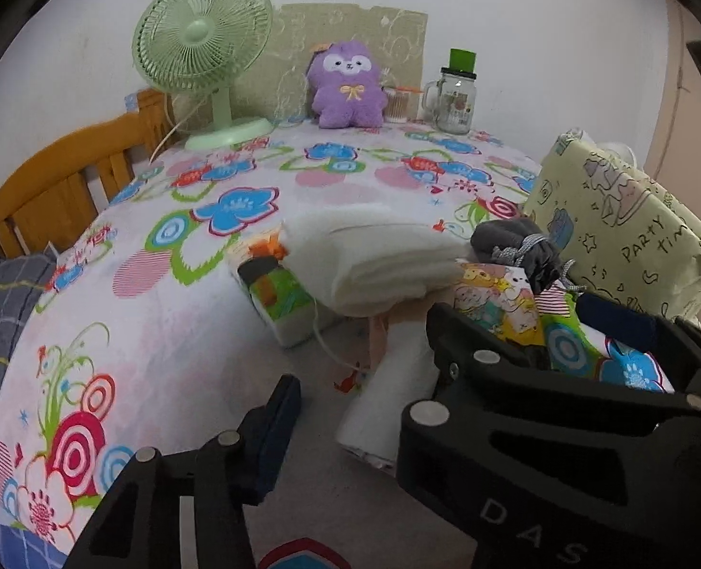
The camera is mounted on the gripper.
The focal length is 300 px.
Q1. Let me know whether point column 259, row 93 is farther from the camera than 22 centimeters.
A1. Yes

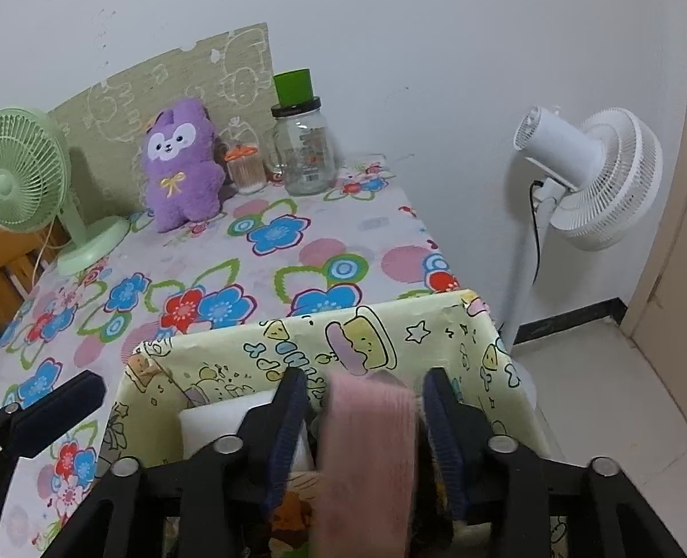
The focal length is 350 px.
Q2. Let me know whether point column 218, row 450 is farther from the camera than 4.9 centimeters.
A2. Yes

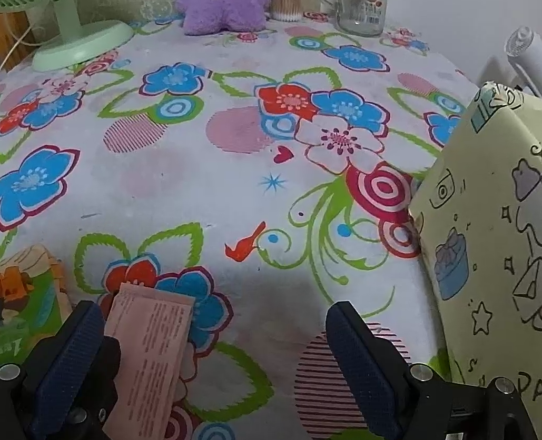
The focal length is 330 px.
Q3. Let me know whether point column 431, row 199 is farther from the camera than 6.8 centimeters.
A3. Yes

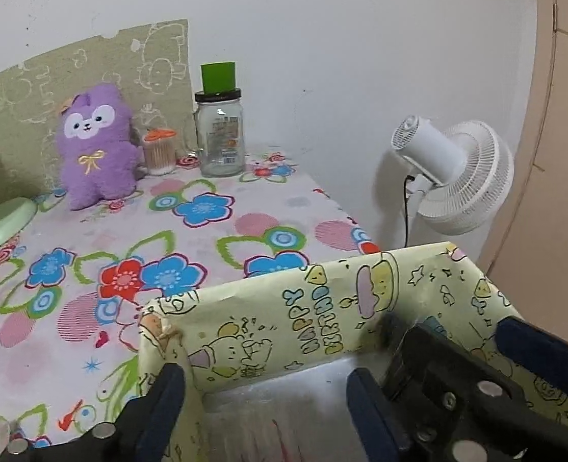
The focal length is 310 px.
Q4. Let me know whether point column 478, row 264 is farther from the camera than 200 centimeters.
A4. No

